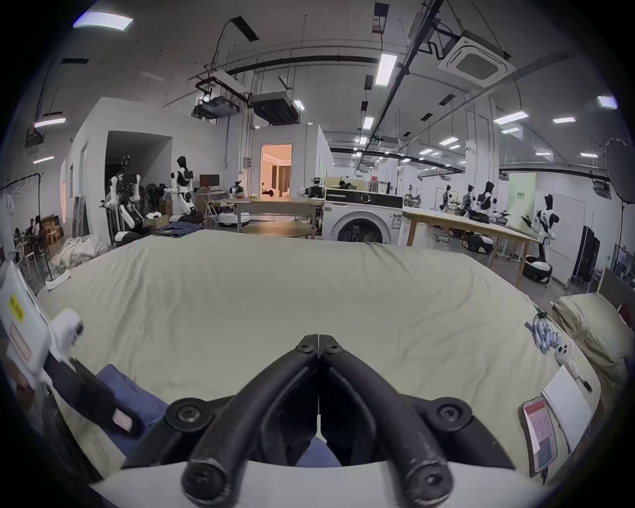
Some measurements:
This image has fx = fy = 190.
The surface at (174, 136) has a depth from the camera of 3.28 metres.
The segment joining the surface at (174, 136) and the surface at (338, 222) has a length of 5.11 metres.
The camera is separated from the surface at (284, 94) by 3.80 metres.
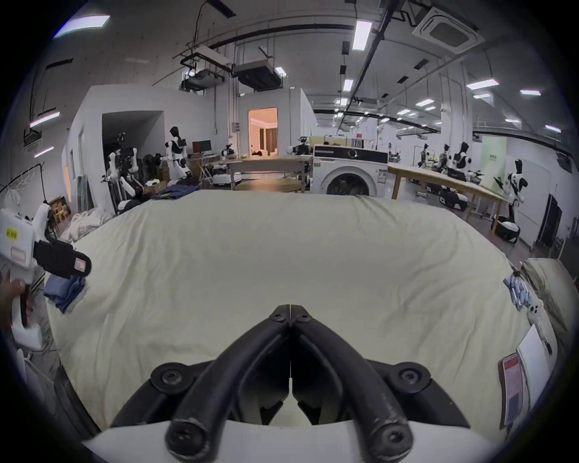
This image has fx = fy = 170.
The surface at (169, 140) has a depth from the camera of 3.58 metres.
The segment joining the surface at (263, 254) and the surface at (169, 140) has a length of 5.27 metres.
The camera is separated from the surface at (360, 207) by 0.71 metres.
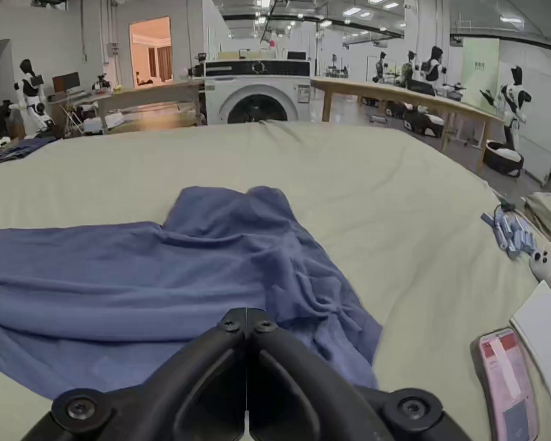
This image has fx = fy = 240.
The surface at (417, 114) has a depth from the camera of 3.30 metres.
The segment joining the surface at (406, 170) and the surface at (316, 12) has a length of 8.39 metres.
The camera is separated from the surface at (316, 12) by 5.72 metres.
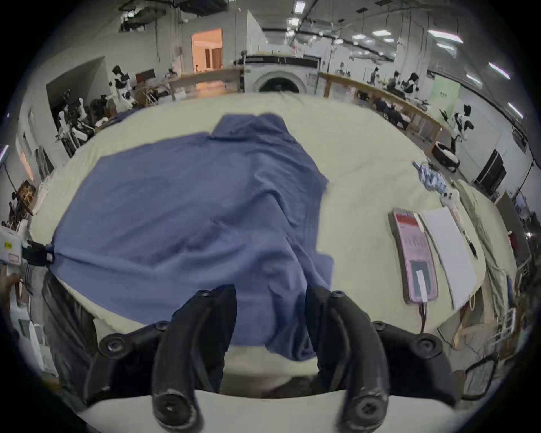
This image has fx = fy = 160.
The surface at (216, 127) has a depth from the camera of 0.33 metres.
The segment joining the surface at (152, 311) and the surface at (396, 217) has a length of 0.38 metres.
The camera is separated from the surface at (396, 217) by 0.22 metres.
